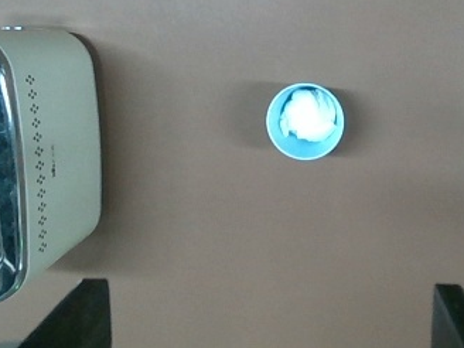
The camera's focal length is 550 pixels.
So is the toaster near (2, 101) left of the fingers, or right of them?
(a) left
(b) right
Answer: (a)
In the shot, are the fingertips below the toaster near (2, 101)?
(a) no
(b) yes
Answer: (b)
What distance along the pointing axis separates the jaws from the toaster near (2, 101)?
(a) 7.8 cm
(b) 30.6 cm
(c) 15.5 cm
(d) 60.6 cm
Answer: (b)
